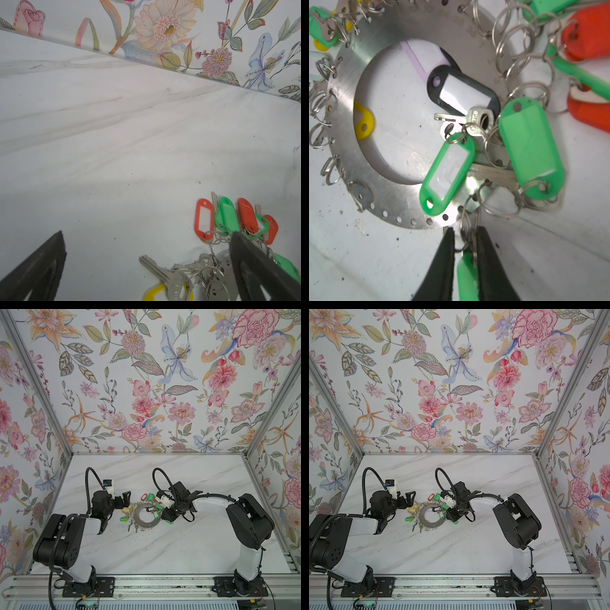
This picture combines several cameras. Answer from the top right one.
**Question:** Calculate the end-effector-frame translation, excluding approach, that aligns the gripper with the green plastic tag located at (466, 276). Use centimetres. Leave out the unit. Count left and up as positive.
**Answer:** -0.2, -1.1

